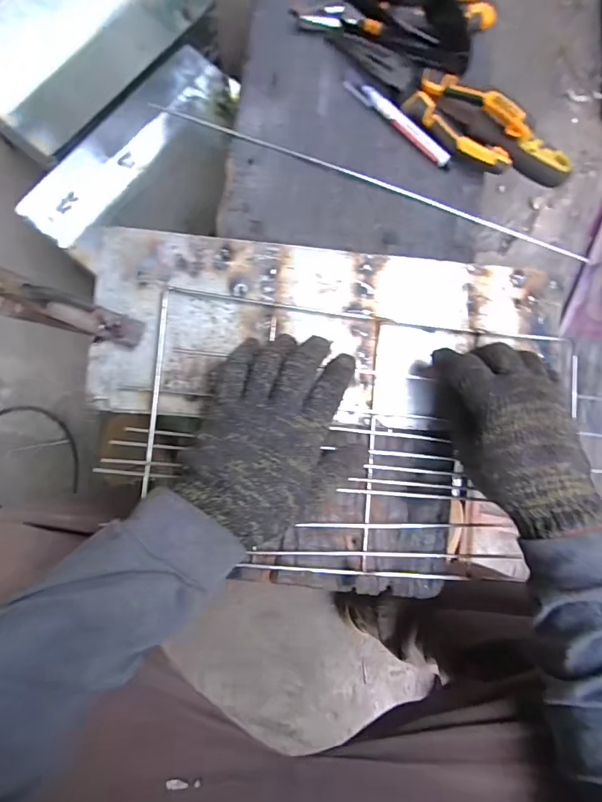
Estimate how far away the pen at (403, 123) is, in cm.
41.8
